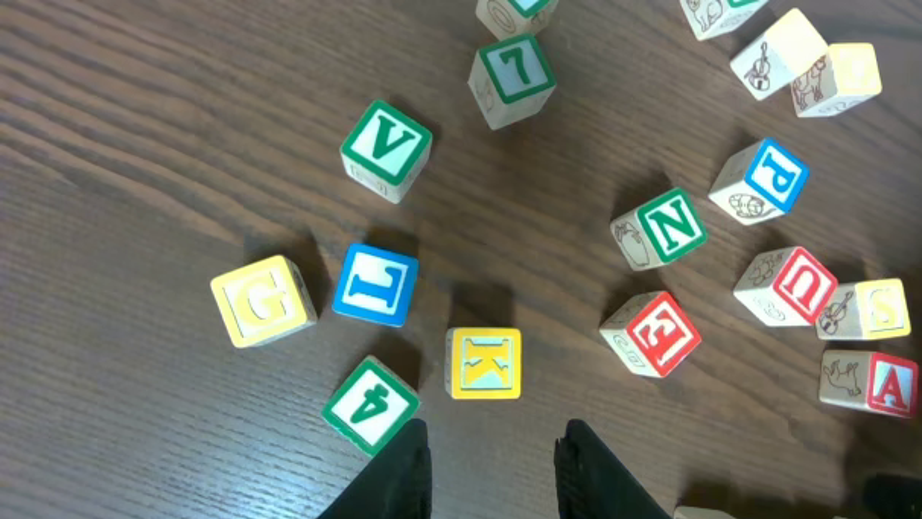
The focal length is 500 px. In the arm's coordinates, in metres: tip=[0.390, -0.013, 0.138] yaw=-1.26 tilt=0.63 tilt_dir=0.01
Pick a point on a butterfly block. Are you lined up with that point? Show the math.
Butterfly block: at (373, 404)
Going straight down, the gripper lands at: (424, 388)
Error right in the picture ≈ -0.023 m
Error up in the picture ≈ -0.004 m
Picture right, in the arm's axes = (cos(yaw), sin(yaw)) = (cos(-1.26), sin(-1.26)) = (0.306, -0.952)
Picture up, in the arm's axes = (-sin(yaw), cos(yaw)) = (0.952, 0.306)
Move = error right * picture right + error up * picture up = -0.023 * (0.306, -0.952) + (-0.004) * (0.952, 0.306) = (-0.011, 0.021) m
Goal = tip + move = (0.390, -0.013) + (-0.011, 0.021) = (0.379, 0.008) m
Length of the move = sqrt((-0.011)^2 + 0.021^2) = 0.024 m
Lined up (within 0.02 m)? 0.024 >= 0.02, so no
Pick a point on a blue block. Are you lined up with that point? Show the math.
Blue block: at (376, 282)
Going straight down, the gripper lands at: (424, 388)
Error right in the picture ≈ -0.024 m
Error up in the picture ≈ 0.047 m
Picture right, in the arm's axes = (cos(yaw), sin(yaw)) = (cos(-1.26), sin(-1.26)) = (0.306, -0.952)
Picture up, in the arm's axes = (-sin(yaw), cos(yaw)) = (0.952, 0.306)
Move = error right * picture right + error up * picture up = -0.024 * (0.306, -0.952) + 0.047 * (0.952, 0.306) = (0.037, 0.037) m
Goal = tip + move = (0.390, -0.013) + (0.037, 0.037) = (0.427, 0.024) m
Length of the move = sqrt(0.037^2 + 0.037^2) = 0.052 m
Lined up (within 0.02 m)? 0.052 >= 0.02, so no
